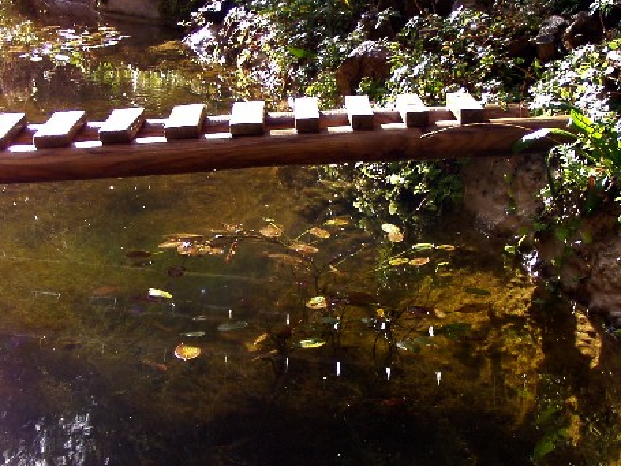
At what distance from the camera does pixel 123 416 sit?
4065mm

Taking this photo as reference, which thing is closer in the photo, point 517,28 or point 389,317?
point 389,317

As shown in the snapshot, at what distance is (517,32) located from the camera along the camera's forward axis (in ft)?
20.6

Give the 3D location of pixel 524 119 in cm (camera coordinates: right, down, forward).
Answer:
(108, -57, 503)

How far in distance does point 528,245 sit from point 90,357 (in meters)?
2.38

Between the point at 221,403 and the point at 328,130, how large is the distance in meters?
1.63

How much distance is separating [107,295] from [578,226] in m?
2.39

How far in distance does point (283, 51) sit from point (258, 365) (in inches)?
159

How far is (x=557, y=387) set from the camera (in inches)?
168

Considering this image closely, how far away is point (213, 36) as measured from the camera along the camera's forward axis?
944 centimetres

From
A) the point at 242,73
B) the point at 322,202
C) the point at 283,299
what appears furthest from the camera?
the point at 242,73

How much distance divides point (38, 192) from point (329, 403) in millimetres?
3013

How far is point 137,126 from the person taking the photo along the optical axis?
5150mm

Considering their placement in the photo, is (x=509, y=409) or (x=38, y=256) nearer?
(x=509, y=409)

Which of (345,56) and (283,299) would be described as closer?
(283,299)

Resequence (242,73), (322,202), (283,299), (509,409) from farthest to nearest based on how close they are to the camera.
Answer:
(242,73) → (322,202) → (283,299) → (509,409)

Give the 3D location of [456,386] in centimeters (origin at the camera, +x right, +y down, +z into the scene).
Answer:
(63, 66, 425)

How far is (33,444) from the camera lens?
3.90 m

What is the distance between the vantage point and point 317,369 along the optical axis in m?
4.38

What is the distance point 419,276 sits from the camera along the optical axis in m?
5.19

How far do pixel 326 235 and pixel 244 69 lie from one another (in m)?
3.54

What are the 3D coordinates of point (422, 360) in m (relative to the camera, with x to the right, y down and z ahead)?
(0.50, 0.57, 4.43)

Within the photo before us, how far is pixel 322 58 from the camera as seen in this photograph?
7287 mm
